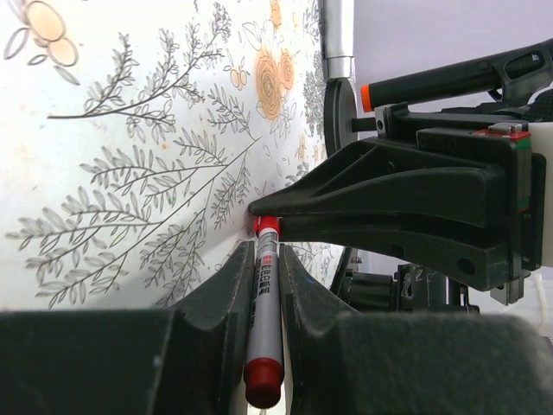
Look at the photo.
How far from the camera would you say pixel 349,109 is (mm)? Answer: 387
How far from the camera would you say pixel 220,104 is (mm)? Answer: 170
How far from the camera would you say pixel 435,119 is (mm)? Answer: 165
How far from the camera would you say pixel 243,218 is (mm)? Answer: 194
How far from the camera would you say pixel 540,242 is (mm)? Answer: 134
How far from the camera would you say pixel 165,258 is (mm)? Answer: 134
